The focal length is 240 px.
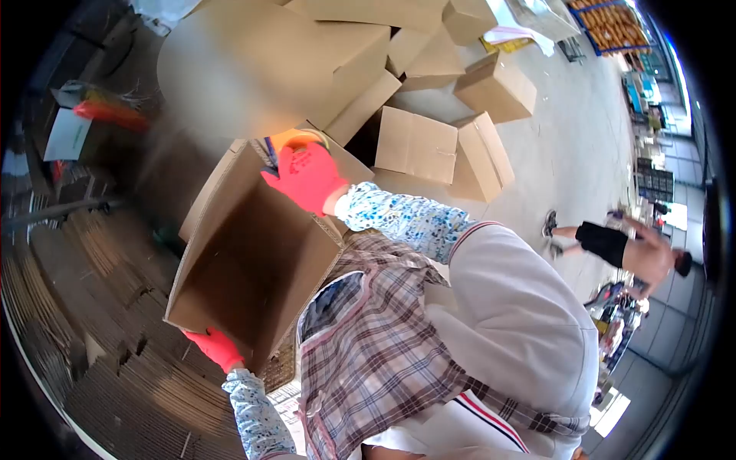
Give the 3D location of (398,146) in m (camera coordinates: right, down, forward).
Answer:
(0.158, -0.363, 0.910)

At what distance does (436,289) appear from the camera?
36.5 cm

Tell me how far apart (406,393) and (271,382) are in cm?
113.9

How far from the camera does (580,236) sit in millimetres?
1397

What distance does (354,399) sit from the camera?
0.199m

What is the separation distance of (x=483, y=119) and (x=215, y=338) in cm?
139.1

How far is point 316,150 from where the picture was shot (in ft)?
1.134

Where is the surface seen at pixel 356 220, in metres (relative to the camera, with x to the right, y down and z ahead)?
(-0.005, -0.021, 0.342)

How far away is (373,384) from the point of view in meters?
0.200

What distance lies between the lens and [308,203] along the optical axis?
1.095 feet

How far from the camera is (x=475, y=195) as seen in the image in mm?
1482

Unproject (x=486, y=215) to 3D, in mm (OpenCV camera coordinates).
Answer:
(957, -147, 1606)

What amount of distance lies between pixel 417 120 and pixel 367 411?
3.313ft

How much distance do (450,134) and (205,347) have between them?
3.824ft

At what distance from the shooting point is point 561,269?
5.718 ft

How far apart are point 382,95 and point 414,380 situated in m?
1.017

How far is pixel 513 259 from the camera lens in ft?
0.698

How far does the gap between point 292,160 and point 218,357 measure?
41.1cm
